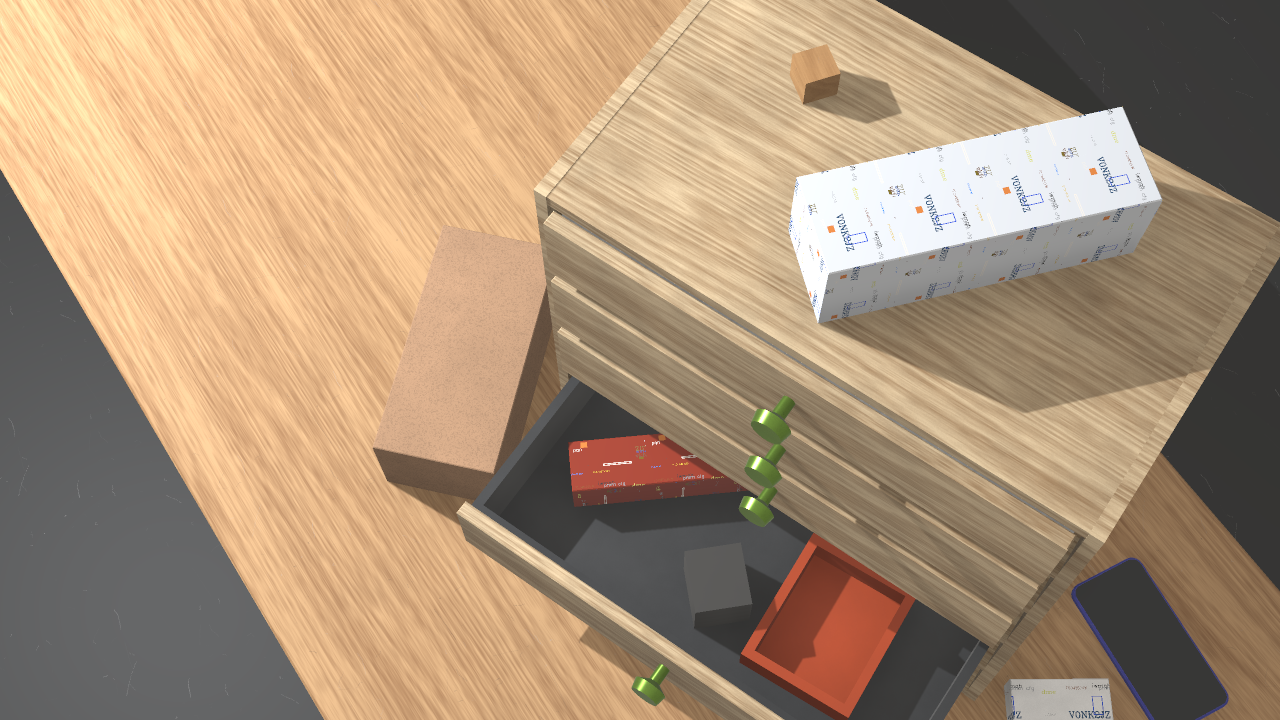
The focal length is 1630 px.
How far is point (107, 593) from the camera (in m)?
2.33
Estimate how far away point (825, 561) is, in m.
1.33
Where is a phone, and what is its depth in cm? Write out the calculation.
Position in the image: (1148, 644)
Opposite edges: (1116, 668), (1182, 624)
Apparent span = √((1182 − 1116)² + (668 − 624)²) = 79 px
Physical span ≈ 7.2 cm
Distance from the camera = focal length × physical span ÷ apparent span = 1630 × 7.2 ÷ 79 = 148.6 cm
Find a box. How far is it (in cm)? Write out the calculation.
Position in the image: (467, 365)
Opposite edges: (431, 490), (511, 239)
Apparent span = √((511 − 431)² + (490 − 239)²) = 263 px
Physical span ≈ 23.7 cm
Distance from the camera = focal length × physical span ÷ apparent span = 1630 × 23.7 ÷ 263 = 146.9 cm
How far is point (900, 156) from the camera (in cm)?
101.7
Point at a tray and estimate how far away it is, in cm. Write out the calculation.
Position in the image: (827, 629)
Opposite edges: (775, 596), (880, 660)
Apparent span = √((880 − 775)² + (660 − 596)²) = 123 px
Physical span ≈ 9.6 cm
Distance from the camera = focal length × physical span ÷ apparent span = 1630 × 9.6 ÷ 123 = 127.2 cm
